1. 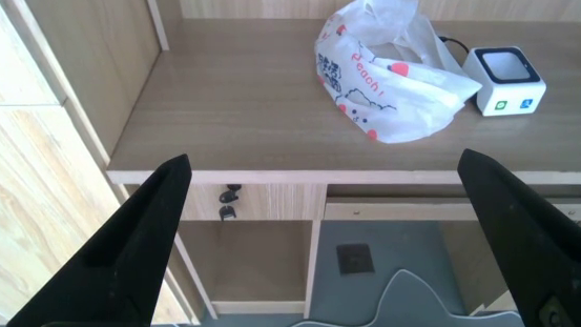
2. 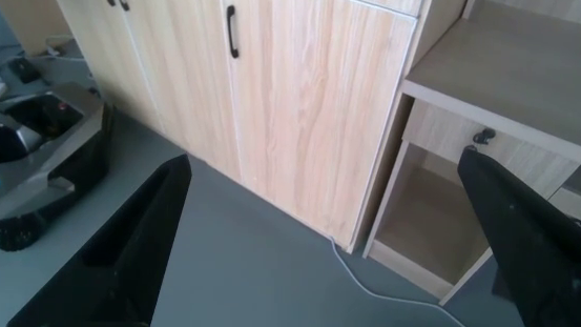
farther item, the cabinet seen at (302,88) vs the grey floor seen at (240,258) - The grey floor
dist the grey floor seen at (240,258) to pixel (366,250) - 15.3 inches
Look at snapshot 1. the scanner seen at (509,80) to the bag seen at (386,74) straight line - 8.2 inches
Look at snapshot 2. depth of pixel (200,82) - 37.9 inches
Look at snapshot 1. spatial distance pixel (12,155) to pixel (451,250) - 42.6 inches
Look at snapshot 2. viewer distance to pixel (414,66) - 25.0 inches
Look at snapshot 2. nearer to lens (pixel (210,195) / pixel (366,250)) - Pixel (366,250)
